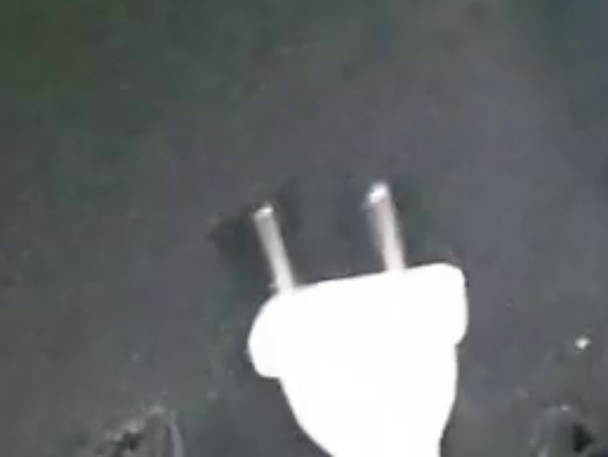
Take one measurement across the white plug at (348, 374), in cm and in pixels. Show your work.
Actual span ≈ 2.5 cm
Opposite edges: (256, 370), (457, 379)
Span in the image = sqrt((457 - 256)^2 + (379 - 370)^2) = 201 px
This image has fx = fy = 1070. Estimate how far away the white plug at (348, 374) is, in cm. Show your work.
Depth = focal length * actual span / span in the image = 1070 * 2.5 / 201 = 13.3 cm
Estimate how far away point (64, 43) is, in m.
0.117
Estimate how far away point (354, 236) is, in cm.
12.7
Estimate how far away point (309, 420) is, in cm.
13.2
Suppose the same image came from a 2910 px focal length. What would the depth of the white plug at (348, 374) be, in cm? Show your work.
Depth = focal length * actual span / span in the image = 2910 * 2.5 / 201 = 36.2 cm
